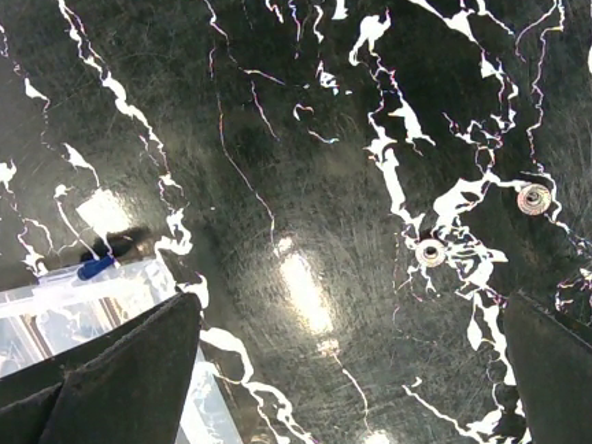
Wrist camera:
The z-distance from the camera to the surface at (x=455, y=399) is 10 in.
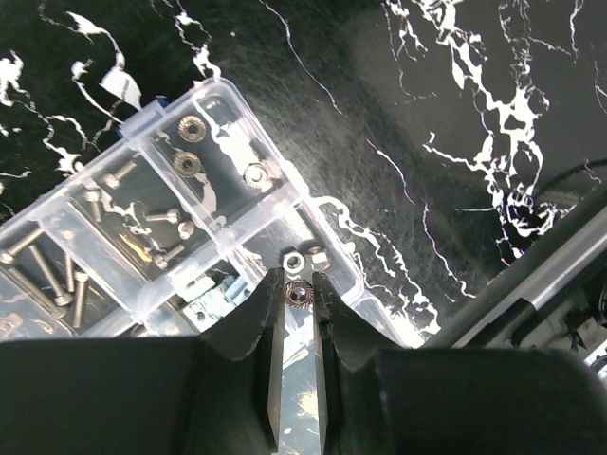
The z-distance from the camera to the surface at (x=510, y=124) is 10 in.
